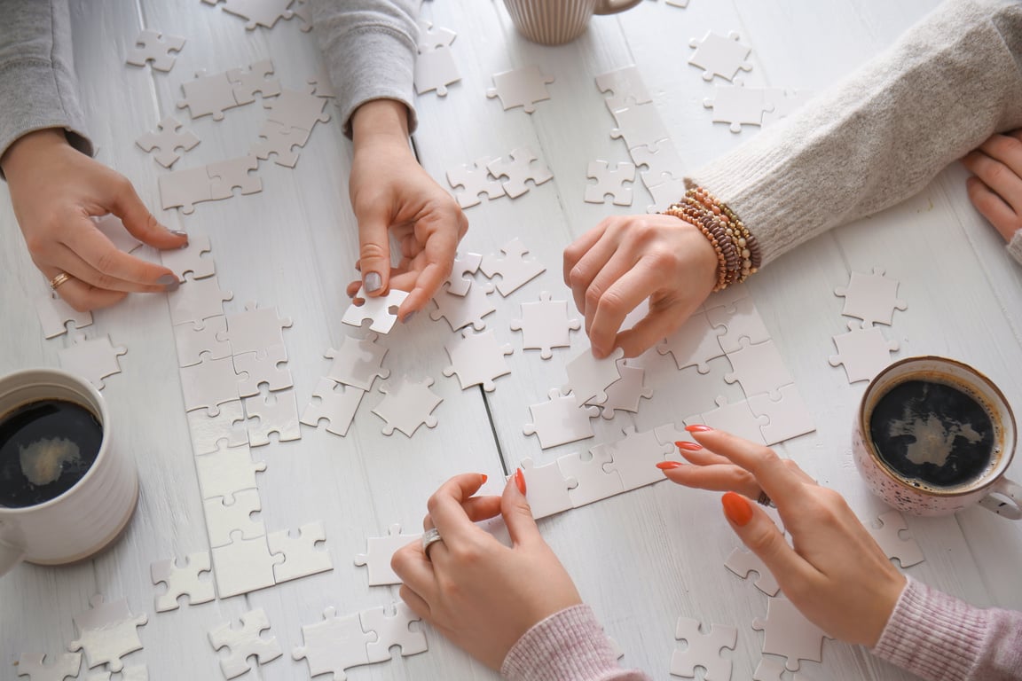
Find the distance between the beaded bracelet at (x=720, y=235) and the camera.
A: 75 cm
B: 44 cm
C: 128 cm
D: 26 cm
A
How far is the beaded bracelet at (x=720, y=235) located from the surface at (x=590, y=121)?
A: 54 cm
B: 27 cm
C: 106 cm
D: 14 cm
D
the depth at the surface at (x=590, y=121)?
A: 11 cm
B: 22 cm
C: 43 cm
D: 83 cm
D
